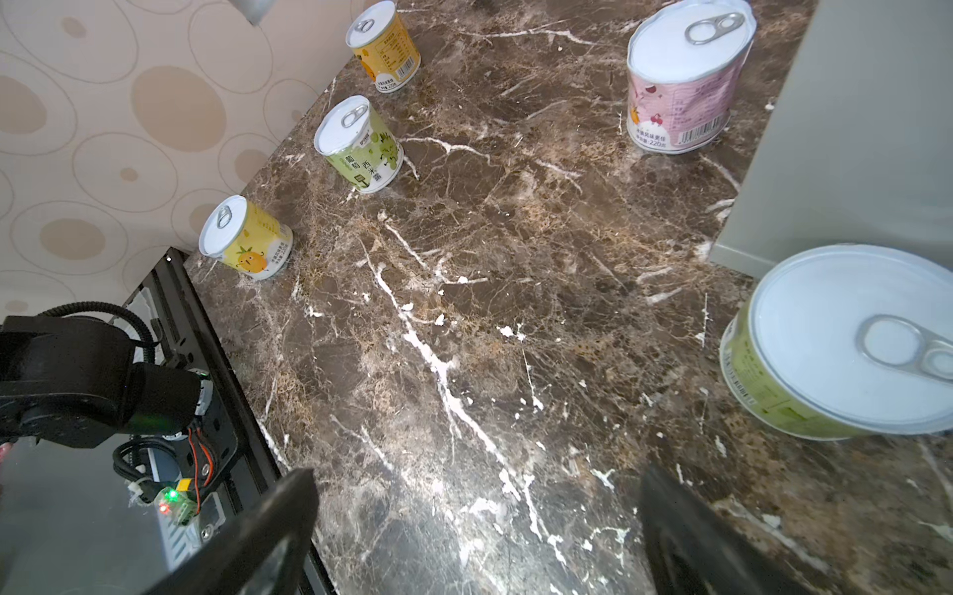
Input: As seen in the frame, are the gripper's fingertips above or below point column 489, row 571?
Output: Above
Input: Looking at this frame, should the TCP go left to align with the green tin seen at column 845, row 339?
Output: No
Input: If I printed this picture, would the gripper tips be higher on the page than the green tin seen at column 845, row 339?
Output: No
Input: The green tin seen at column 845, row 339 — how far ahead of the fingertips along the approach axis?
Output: 5.3cm
